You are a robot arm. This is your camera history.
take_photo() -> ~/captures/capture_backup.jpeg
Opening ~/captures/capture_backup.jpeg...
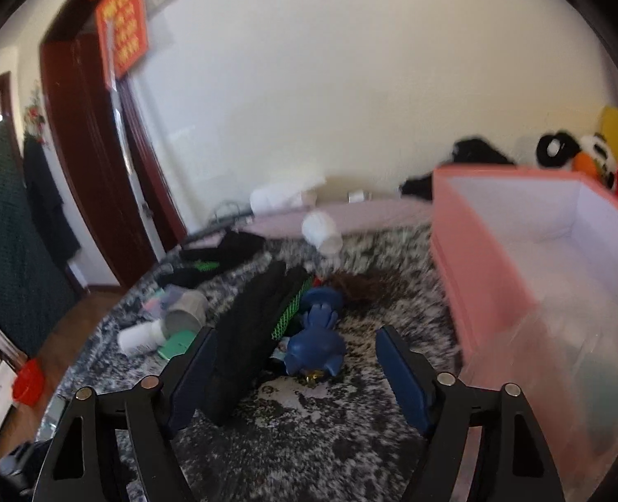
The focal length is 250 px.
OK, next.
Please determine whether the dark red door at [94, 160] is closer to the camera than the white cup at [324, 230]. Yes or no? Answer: no
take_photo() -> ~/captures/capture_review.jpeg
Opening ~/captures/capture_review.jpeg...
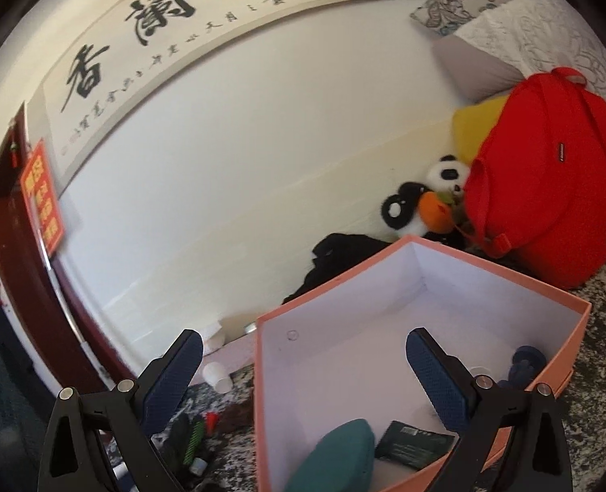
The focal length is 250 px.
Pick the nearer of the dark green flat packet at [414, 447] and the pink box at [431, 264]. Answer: the dark green flat packet
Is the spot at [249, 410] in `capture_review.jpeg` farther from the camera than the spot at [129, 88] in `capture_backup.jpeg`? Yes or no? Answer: no
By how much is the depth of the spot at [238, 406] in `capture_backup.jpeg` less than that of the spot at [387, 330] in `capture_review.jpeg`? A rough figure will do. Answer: 190 millimetres
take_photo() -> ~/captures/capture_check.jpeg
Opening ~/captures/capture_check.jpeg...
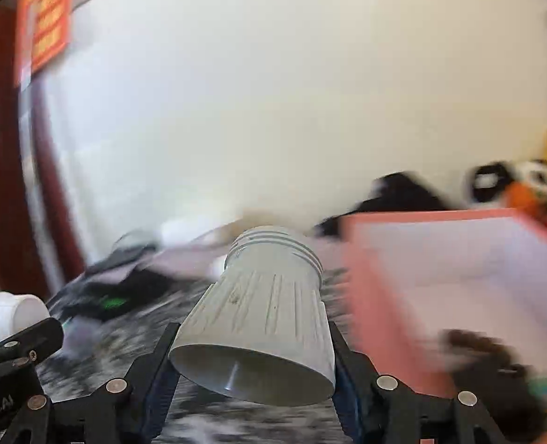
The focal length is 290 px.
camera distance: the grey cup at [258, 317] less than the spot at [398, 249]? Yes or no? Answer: yes
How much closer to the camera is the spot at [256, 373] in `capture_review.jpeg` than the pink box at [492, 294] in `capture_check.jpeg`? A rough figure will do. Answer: 73 millimetres
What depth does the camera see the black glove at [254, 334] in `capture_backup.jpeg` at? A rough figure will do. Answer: around 258 millimetres
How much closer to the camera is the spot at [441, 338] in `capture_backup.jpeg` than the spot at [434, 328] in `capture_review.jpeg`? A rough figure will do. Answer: 117 millimetres
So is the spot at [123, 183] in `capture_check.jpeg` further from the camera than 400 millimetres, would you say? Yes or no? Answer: yes
